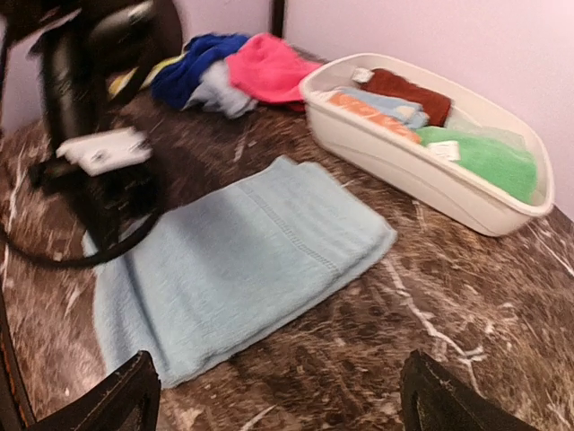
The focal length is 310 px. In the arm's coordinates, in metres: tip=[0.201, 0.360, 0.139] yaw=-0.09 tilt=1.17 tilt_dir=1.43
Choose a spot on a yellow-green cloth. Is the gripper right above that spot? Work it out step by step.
Yellow-green cloth: pixel (507, 166)
Spot straight below the gripper: (258, 408)
Offset right in the image ~ 0.263 m
Offset up in the image ~ 0.203 m
Image right, in the arm's axes = (cos(yaw), sin(yaw)) = (cos(-0.09), sin(-0.09)) = (0.996, -0.090)
Image up, in the arm's axes = (-sin(yaw), cos(yaw)) = (0.090, 0.996)
Move = offset right * image right + offset up * image up = 0.263 * (0.996, -0.090) + 0.203 * (0.090, 0.996) = (0.280, 0.179) m
New position = tip + move = (0.201, 0.360) + (0.280, 0.179) = (0.481, 0.539) m
Length of the move = sqrt(0.280**2 + 0.179**2) = 0.332 m
Lined up (within 0.02 m)? 0.332 >= 0.02, so no
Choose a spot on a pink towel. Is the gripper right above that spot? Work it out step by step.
Pink towel: pixel (267, 71)
Spot straight below the gripper: (258, 408)
Offset right in the image ~ -0.010 m, after correcting for the viewing angle (in raw pixels, the point is right of the landing spot)
Offset up in the image ~ 0.425 m
Image right, in the arm's axes = (cos(yaw), sin(yaw)) = (cos(-0.09), sin(-0.09)) = (0.996, -0.090)
Image up, in the arm's axes = (-sin(yaw), cos(yaw)) = (0.090, 0.996)
Move = offset right * image right + offset up * image up = -0.010 * (0.996, -0.090) + 0.425 * (0.090, 0.996) = (0.028, 0.424) m
New position = tip + move = (0.201, 0.360) + (0.028, 0.424) = (0.229, 0.784) m
Length of the move = sqrt(0.028**2 + 0.424**2) = 0.425 m
Lined up (within 0.02 m)? 0.425 >= 0.02, so no
